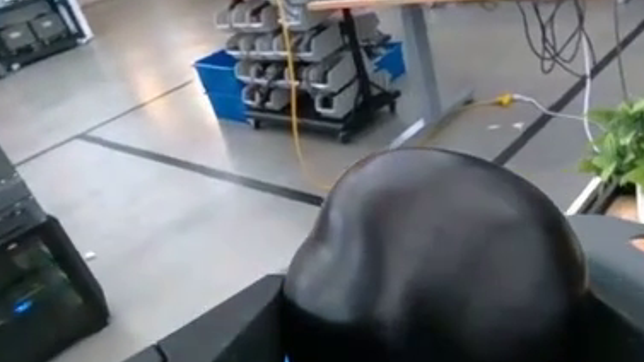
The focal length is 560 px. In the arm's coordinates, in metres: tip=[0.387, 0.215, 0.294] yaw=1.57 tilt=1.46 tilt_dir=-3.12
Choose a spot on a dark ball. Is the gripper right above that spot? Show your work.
Dark ball: at (431, 306)
Spot straight below the gripper: (431, 305)
Error right in the picture ≈ 0.001 m
Error up in the picture ≈ -0.020 m
Picture right, in the arm's axes = (cos(yaw), sin(yaw)) = (cos(1.57), sin(1.57)) = (0.001, 1.000)
Picture up, in the arm's axes = (-sin(yaw), cos(yaw)) = (-1.000, 0.001)
Move = error right × picture right + error up × picture up = 0.001 × (0.001, 1.000) + (-0.020) × (-1.000, 0.001) = (0.020, 0.001) m
New position = tip + move = (0.387, 0.215) + (0.020, 0.001) = (0.407, 0.216) m
Length of the move = √(0.020² + 0.001²) = 0.02002 m
Lined up (within 0.02 m)? 0.02002 ≥ 0.02, so no
